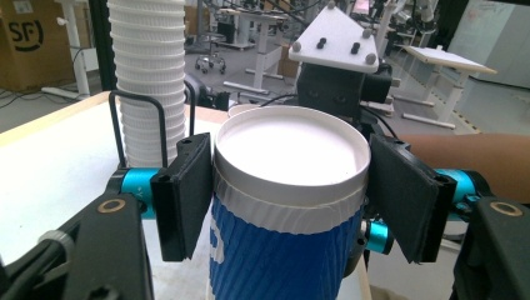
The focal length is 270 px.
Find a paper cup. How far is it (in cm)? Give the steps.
Location: (291, 159)
Edges: (214, 201), (360, 208)
Span in the image = sqrt((360 - 214)^2 + (208 - 201)^2) = 146 px
True span: about 4.9 cm
Depth = focal length * true span / span in the image = 270 * 4.9 / 146 = 9.1 cm
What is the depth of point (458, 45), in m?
4.24
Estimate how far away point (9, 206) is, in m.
0.30
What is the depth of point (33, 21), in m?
1.94
